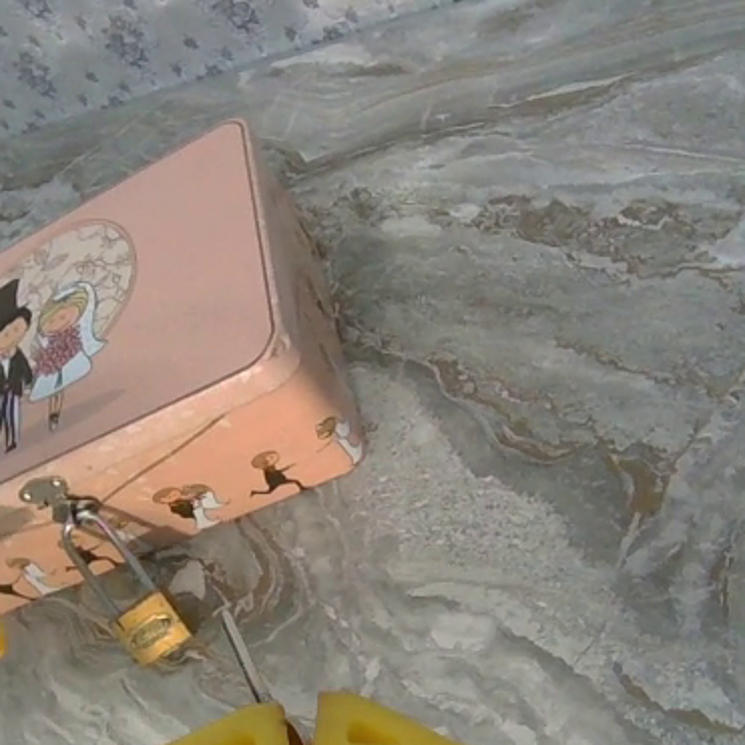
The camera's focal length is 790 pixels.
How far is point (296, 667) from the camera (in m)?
0.317
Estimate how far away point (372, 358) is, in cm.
38.5
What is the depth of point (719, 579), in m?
0.259
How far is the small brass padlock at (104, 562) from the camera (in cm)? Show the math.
Physical size ≈ 9.2 cm
Endpoints: (47, 479), (169, 656)
Size in the image = √((169 − 47)² + (656 − 479)²) = 215 px
Distance = focal length × physical size / size in the image = 790 × 9.2 / 215 = 33.8 cm
